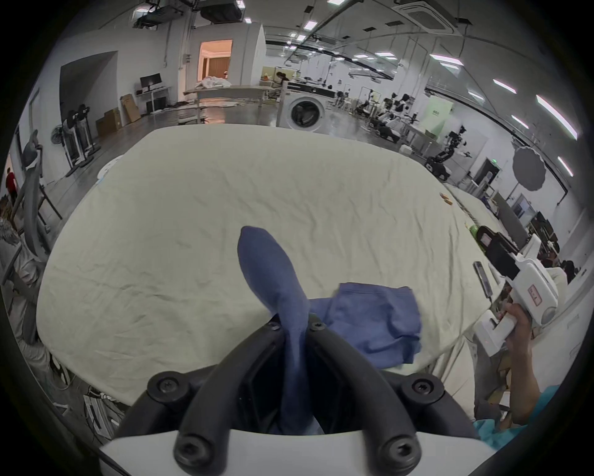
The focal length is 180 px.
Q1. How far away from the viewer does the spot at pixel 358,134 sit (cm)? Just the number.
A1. 370.1

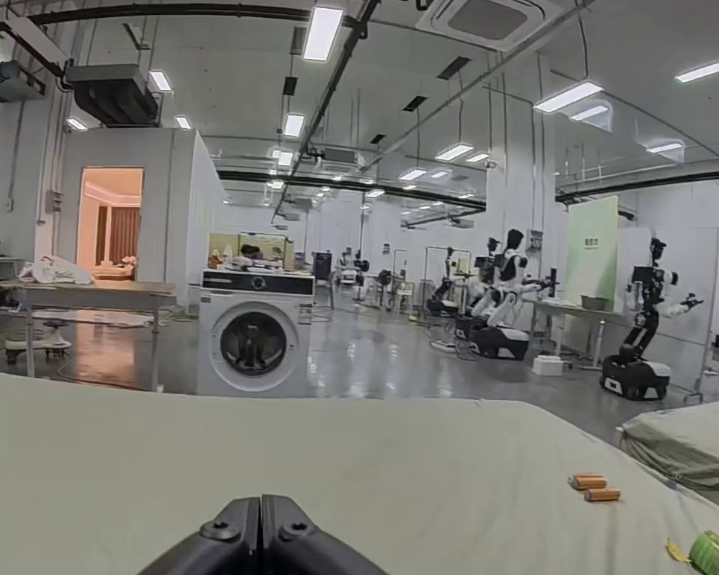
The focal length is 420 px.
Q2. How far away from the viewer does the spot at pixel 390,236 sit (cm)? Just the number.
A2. 867.3

